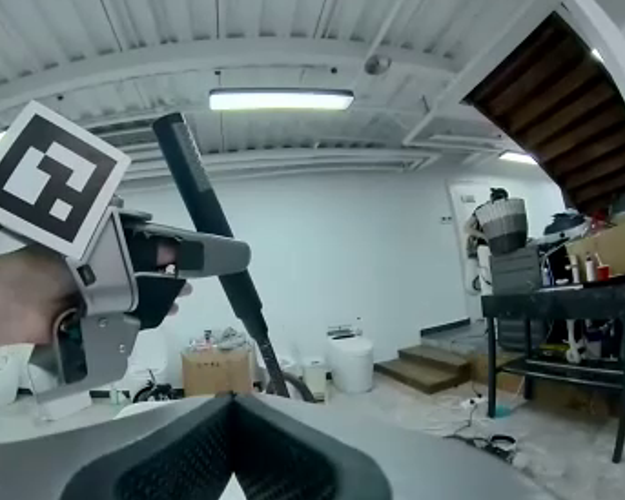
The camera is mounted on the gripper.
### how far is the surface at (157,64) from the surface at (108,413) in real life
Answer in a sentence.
Between the surface at (108,413) and the surface at (157,64), the distance is 448 cm.

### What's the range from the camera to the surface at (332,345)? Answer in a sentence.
From the lens, the surface at (332,345) is about 414 cm away.

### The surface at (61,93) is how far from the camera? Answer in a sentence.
The estimated depth of the surface at (61,93) from the camera is 213 cm.

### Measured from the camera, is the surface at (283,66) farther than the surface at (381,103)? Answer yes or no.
No.

